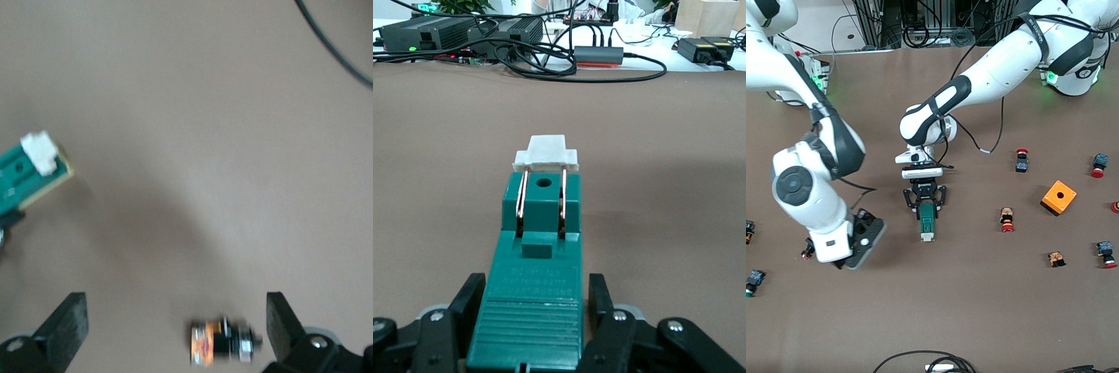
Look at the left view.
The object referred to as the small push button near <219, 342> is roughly 76mm long.
